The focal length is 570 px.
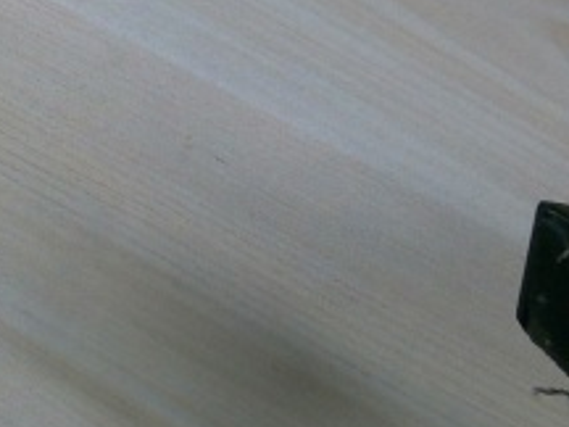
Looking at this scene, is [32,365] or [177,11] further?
[177,11]

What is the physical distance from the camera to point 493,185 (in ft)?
0.54

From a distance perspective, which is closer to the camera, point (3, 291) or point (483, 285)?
point (3, 291)

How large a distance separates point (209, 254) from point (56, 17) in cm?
8.1

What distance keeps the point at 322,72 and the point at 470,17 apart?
0.157ft

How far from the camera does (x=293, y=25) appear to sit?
164 millimetres

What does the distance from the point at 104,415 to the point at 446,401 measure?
0.08 meters

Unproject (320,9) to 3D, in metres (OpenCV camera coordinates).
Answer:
(0.010, -0.059, 0.167)

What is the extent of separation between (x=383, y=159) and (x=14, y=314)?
0.10 m

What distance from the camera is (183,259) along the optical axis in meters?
0.15

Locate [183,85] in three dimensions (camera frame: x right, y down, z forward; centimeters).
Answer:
(-2.8, -3.5, 15.5)

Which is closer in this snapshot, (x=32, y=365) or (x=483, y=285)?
(x=32, y=365)

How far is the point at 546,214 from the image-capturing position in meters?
0.09

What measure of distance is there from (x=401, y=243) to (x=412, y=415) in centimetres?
4.2

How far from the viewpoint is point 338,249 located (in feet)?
0.50

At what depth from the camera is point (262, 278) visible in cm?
14.8

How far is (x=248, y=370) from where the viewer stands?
14.3cm

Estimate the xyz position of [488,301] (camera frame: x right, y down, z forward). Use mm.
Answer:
(51, 22, 157)

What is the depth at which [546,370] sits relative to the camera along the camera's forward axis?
6.11 inches

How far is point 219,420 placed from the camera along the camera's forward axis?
0.457 ft
